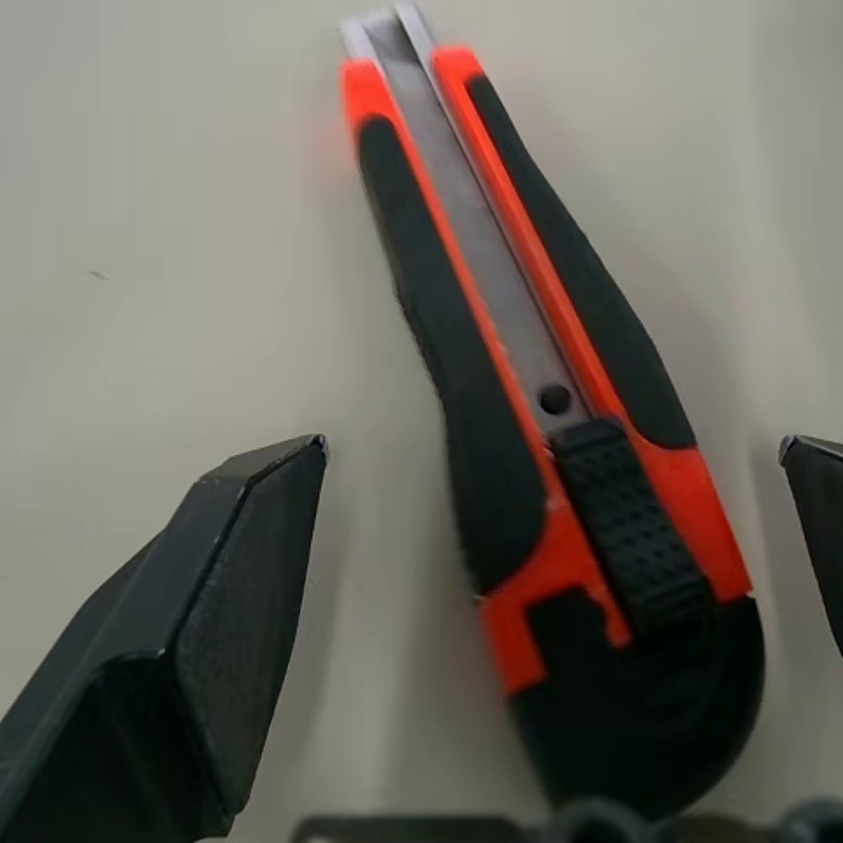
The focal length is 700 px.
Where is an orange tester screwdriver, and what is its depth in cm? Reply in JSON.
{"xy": [601, 552], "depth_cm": 9.4}
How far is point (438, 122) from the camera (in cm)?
13.7
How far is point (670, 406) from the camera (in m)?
0.106
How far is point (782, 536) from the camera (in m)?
0.114
